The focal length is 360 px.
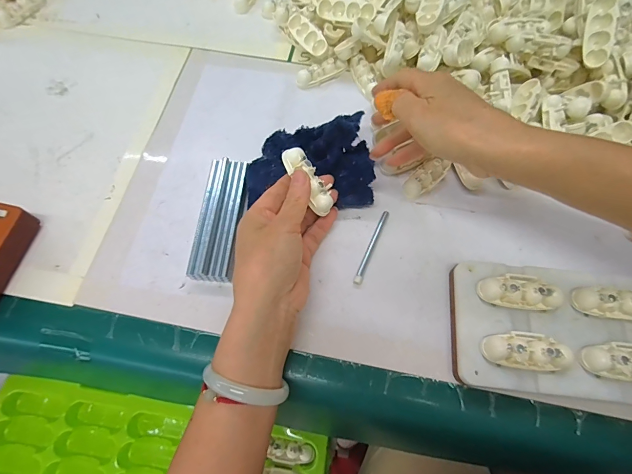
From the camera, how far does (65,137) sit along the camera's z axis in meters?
0.39

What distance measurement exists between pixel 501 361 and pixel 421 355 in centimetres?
5.9

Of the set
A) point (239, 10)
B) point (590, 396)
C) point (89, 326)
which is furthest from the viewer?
point (239, 10)

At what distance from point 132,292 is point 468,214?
1.040 feet

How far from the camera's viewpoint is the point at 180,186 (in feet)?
1.19

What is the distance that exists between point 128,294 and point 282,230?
15.6 centimetres

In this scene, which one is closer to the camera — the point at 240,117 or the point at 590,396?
the point at 590,396

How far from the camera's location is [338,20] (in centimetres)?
40.7

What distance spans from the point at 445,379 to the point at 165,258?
0.858ft

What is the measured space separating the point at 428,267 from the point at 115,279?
280 mm

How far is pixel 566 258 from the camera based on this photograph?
329mm

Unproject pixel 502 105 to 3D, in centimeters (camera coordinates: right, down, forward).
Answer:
(17.0, -12.0, 33.3)

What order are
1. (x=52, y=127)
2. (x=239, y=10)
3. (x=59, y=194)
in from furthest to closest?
(x=239, y=10)
(x=52, y=127)
(x=59, y=194)

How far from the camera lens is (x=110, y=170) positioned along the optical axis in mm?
368

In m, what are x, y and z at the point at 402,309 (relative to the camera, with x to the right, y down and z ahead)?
(0.074, 0.062, 0.312)

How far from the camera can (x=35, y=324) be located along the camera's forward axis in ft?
1.00

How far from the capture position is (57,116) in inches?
15.65

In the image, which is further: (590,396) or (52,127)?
(52,127)

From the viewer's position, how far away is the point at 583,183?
0.22 metres

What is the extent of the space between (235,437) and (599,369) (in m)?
0.27

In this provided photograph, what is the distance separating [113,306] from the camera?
312 mm

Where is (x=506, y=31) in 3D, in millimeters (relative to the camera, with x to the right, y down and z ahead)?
(192, -207, 367)

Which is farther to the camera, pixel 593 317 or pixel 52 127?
pixel 52 127
